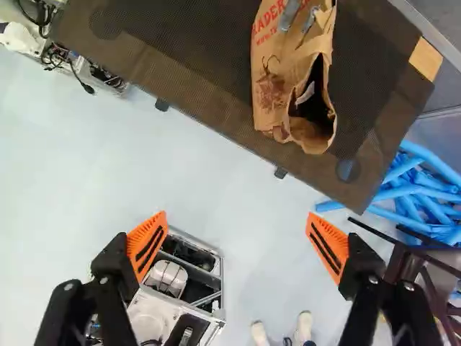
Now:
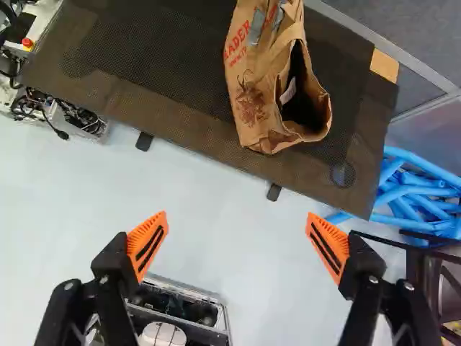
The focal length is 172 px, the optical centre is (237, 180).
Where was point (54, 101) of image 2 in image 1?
[81, 55]
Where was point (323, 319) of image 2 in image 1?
[303, 285]
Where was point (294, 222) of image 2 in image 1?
[296, 201]
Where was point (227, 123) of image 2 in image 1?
[244, 103]
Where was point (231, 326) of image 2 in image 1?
[224, 273]
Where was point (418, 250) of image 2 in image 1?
[407, 247]
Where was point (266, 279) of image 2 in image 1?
[260, 244]
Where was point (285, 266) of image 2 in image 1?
[279, 237]
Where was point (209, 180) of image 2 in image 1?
[221, 149]
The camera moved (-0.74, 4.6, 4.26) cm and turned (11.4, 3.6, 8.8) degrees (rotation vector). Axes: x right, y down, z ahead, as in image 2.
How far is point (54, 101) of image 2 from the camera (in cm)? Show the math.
Same point in image 1: (81, 55)
Lens distortion: too large to triangulate
Depth by eye ≈ 65.6 cm
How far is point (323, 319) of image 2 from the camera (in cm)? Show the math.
Same point in image 1: (303, 285)
Lens distortion: small
With the camera's turn undone = (303, 285) rotated by (-11.4, -3.6, -8.8) degrees = (320, 322)
Shift in x = 320 - 323 = -3 px, too small to triangulate
Depth by eye ≈ 120.2 cm
